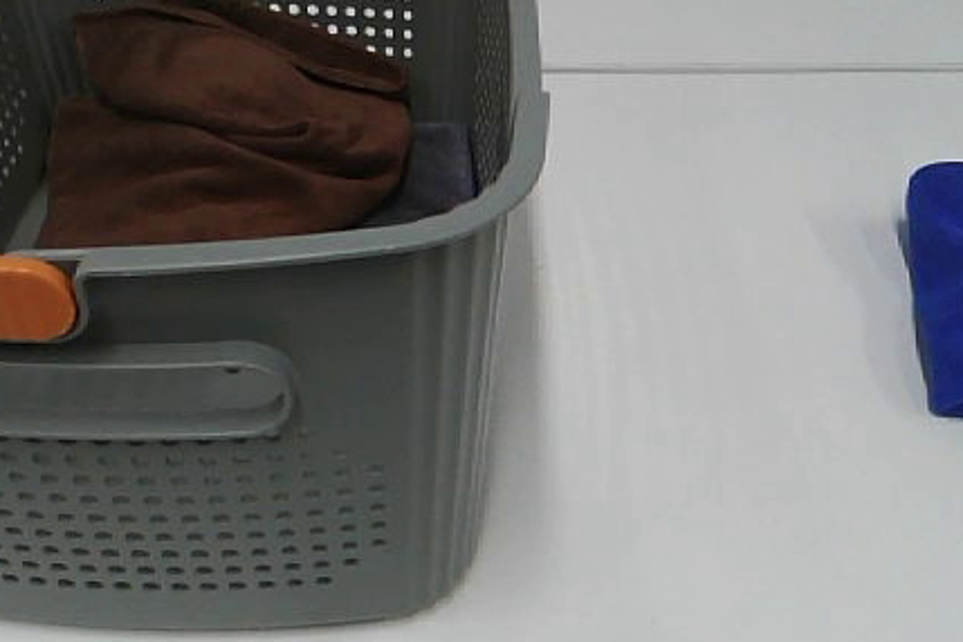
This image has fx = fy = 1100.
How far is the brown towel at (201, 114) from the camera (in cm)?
57.8
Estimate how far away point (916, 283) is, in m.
0.52
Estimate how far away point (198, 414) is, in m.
0.32
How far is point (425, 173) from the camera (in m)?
0.57
